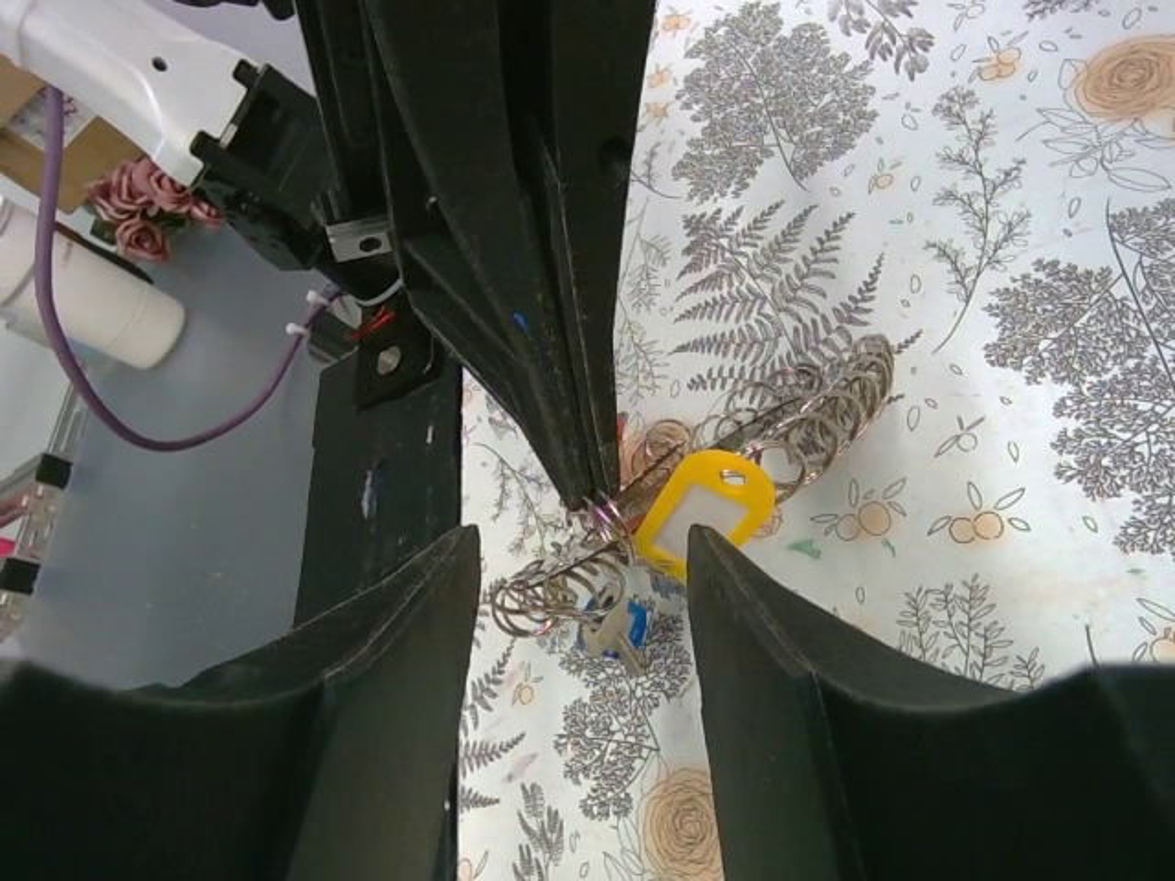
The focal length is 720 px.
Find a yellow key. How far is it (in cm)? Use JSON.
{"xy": [720, 490], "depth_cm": 15.4}
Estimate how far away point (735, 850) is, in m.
0.099
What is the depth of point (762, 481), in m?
0.150
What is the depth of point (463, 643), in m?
0.128
